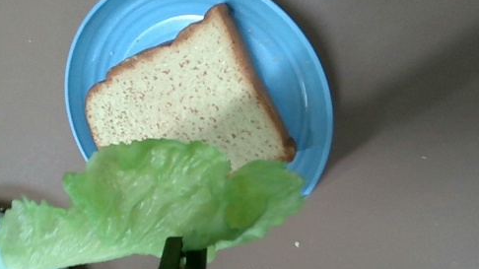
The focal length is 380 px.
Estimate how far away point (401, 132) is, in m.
0.254
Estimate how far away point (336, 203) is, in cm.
28.7
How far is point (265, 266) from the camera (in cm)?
32.9
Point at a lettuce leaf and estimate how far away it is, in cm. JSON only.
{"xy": [142, 192], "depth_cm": 15.6}
